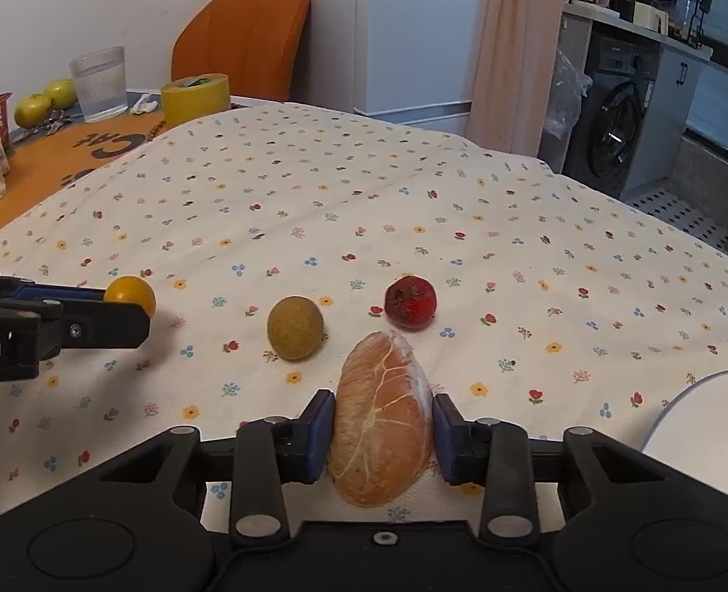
Q1. Check whether the distance from the camera to the surface at (192,85) exceeds 540 millimetres. Answer yes or no.
A1. no

Q2. I want to know how far the surface at (68,327) is from the camera. Report lengths in mm.
A2. 122

Q3. The surface at (56,448) nearer to the lens than the surface at (188,452)? Answer yes or no.
A3. no

Q4. How much distance separates the camera from the surface at (232,319) in mm?
A4. 207

